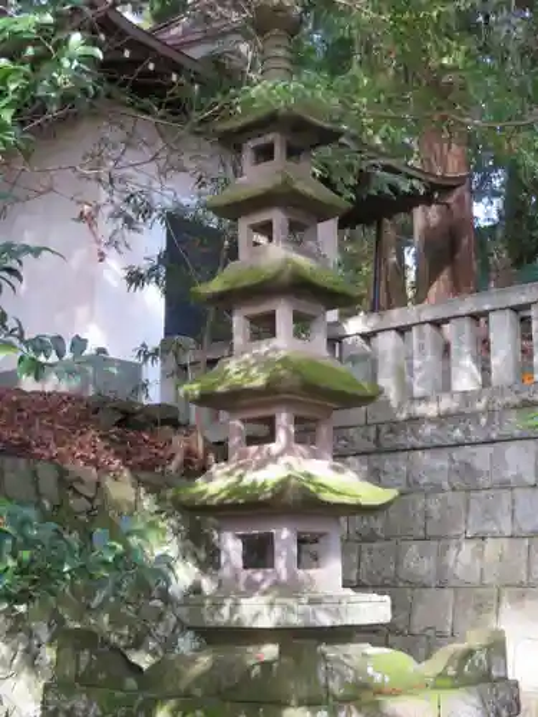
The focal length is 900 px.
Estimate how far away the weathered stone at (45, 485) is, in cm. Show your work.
Edge pixels: (47, 462), (48, 503)
Physical span ≈ 27.6 cm
Span in the image = √((48 - 47)² + (503 - 462)²) = 41 px
Depth = focal length × physical span / span in the image = 900 × 27.6 / 41 = 605.9 cm
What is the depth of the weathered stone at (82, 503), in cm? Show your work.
Edge pixels: (68, 503), (92, 504)
Physical span ≈ 16.2 cm
Span in the image = √((92 - 68)² + (504 - 503)²) = 24 px
Depth = focal length × physical span / span in the image = 900 × 16.2 / 24 = 607.5 cm
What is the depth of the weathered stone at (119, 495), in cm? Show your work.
Edge pixels: (123, 473), (123, 513)
Physical span ≈ 29.1 cm
Span in the image = 513 - 473 = 40 px
Depth = focal length × physical span / span in the image = 900 × 29.1 / 40 = 654.8 cm
